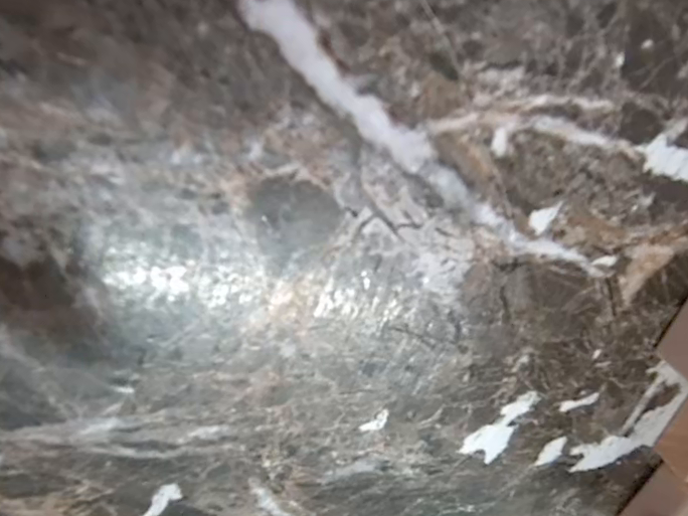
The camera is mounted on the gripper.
### Please tell me the depth of point (268, 70) as seen from the camera. A rough figure will do. Answer in a sentence.
From the lens, point (268, 70) is about 0.10 m away.

### farther from camera: point (144, 92) or point (584, 160)? Answer in a sentence.
Between point (144, 92) and point (584, 160), the object deeper in the scene is point (584, 160).

### Is point (69, 198) set back farther from the camera than point (680, 71)? Reply YES or NO.
NO

### So how far away from us is point (132, 322) in this picture? A rough figure will do. Answer in a sentence.
The range from the camera to point (132, 322) is 0.11 m.

